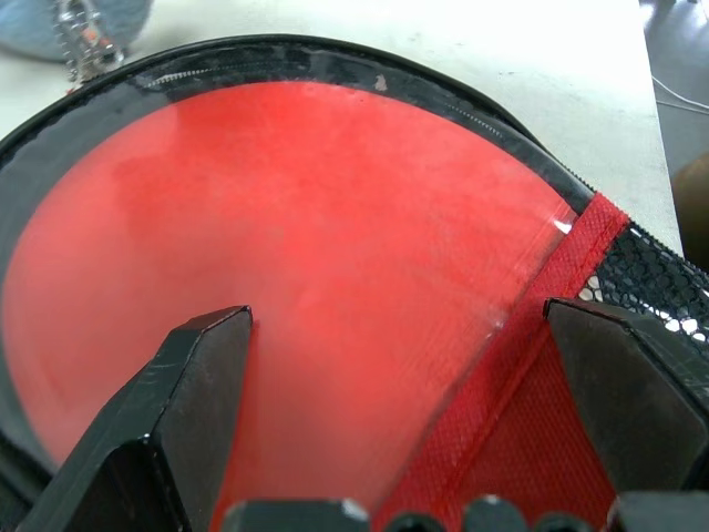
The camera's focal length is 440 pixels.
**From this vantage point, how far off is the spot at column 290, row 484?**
About 9.0 cm

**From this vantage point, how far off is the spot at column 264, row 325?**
About 10.7 cm

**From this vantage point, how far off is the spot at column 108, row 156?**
About 13.5 cm

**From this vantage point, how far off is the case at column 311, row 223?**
About 12.4 cm

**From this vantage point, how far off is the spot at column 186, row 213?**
About 12.3 cm

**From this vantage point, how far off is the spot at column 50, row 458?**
About 8.6 cm

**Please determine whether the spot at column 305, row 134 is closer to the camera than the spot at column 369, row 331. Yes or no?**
No

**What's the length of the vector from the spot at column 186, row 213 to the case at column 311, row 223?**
About 3.6 cm

